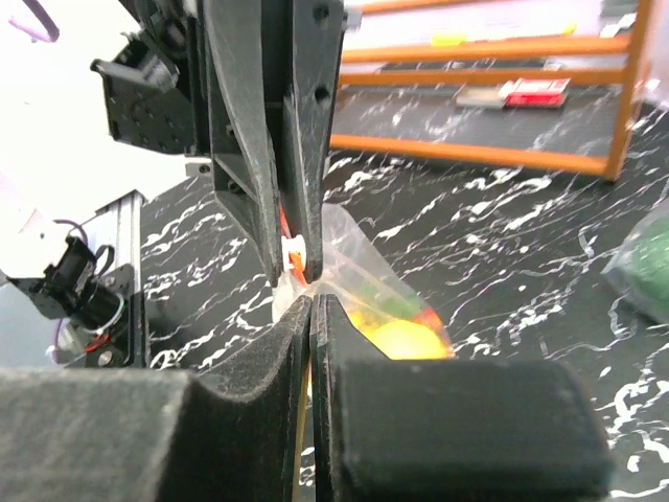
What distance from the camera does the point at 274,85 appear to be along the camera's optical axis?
18.8 centimetres

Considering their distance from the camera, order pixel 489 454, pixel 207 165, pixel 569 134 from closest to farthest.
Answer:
pixel 489 454 → pixel 207 165 → pixel 569 134

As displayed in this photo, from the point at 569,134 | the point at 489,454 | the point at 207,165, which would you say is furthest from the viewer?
the point at 569,134

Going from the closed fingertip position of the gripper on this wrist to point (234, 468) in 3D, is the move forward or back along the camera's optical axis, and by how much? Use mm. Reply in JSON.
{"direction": "back", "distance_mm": 100}

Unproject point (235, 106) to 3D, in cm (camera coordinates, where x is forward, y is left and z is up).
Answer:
(16.9, 4.1, 6.1)

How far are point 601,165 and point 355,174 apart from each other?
308 millimetres

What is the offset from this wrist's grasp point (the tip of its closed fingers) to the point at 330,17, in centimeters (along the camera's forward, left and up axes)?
(2.4, -0.6, 11.7)

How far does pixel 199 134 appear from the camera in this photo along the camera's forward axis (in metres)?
0.214

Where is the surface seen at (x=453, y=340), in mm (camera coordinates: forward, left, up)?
(399, -115, -83)

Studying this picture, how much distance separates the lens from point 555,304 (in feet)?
1.265

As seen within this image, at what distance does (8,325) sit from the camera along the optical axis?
678 mm

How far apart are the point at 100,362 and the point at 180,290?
135 millimetres

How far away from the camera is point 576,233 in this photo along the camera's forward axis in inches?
16.68

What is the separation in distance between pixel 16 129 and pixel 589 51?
0.807 m

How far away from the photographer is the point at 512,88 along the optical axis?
1.882ft

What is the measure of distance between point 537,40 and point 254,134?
0.345 m

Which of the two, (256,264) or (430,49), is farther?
(256,264)

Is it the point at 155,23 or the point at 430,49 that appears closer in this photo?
the point at 155,23

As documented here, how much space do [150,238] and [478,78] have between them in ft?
1.929

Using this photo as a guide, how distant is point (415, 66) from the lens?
74.5 centimetres

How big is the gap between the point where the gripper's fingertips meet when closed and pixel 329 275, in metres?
0.059

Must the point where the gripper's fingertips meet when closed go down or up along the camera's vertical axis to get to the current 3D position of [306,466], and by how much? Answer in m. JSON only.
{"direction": "down", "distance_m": 0.175}

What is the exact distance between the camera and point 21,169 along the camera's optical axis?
0.714m

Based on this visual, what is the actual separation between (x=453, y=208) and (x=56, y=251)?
1.563 feet

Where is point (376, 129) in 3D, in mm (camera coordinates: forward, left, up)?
(657, -66, 201)

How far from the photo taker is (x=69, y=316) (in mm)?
532

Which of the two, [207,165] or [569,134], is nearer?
[207,165]
